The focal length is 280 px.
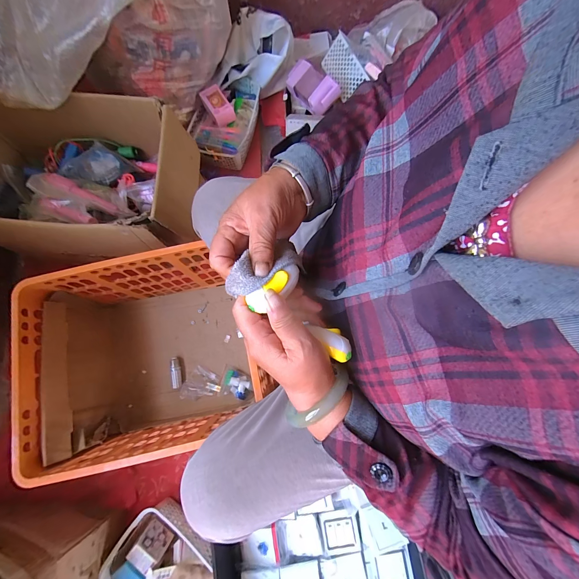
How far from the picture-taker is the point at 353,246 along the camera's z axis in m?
0.26

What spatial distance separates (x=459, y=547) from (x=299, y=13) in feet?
4.50

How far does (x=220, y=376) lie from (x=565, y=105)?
0.81 meters

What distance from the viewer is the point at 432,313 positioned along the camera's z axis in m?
0.19

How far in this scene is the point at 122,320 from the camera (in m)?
0.83

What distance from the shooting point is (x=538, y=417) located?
0.480 ft

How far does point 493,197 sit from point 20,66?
38.65 inches

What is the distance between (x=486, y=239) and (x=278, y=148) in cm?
22.1

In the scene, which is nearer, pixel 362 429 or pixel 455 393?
pixel 455 393

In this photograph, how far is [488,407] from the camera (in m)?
0.17

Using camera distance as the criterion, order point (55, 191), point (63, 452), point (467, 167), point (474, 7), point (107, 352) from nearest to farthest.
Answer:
point (467, 167)
point (474, 7)
point (63, 452)
point (55, 191)
point (107, 352)

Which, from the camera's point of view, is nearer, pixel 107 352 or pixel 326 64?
pixel 107 352

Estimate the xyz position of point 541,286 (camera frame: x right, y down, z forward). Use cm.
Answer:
(11.4, -0.2, 12.5)

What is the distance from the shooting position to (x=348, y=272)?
264 mm

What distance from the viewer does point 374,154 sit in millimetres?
257

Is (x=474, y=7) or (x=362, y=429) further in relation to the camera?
(x=362, y=429)

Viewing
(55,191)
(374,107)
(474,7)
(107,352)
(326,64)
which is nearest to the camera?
(474,7)

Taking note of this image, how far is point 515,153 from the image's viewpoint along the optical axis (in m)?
0.14

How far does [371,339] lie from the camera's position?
244mm

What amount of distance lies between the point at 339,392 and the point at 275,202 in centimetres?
18.2

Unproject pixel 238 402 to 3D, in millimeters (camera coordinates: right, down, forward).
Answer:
(-140, 310, 757)

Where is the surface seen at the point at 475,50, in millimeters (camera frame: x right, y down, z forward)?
(122, -157, 181)

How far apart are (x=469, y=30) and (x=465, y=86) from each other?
34 mm
